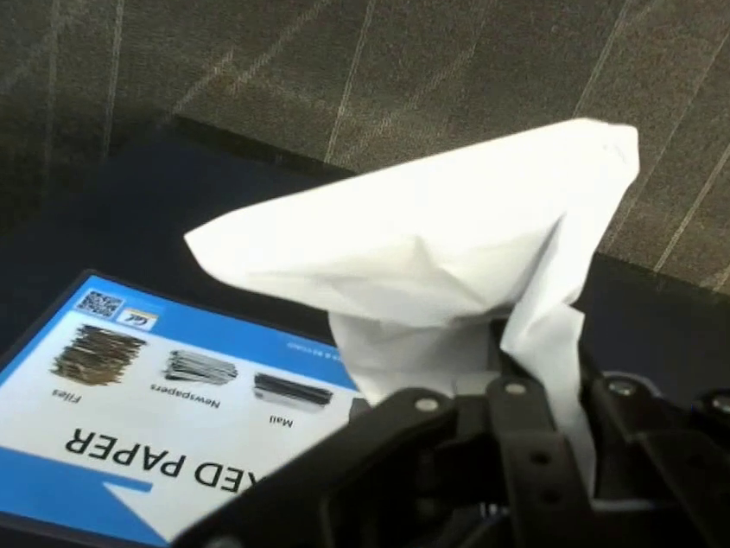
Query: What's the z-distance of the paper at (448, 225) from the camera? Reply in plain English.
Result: From the viewpoint of this photo, the paper at (448, 225) is 14.6 centimeters away.
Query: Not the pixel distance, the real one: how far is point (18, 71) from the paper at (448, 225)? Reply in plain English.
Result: The 3D distance between point (18, 71) and the paper at (448, 225) comes to 92.5 centimeters.
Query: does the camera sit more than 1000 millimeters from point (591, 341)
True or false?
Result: false
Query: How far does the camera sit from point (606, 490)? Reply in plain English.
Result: Point (606, 490) appears at a camera distance of 11.9 centimeters.
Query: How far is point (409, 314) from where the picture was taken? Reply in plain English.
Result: Relative to the camera, point (409, 314) sits at a depth of 15.9 centimeters.
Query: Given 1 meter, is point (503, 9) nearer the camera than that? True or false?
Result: true
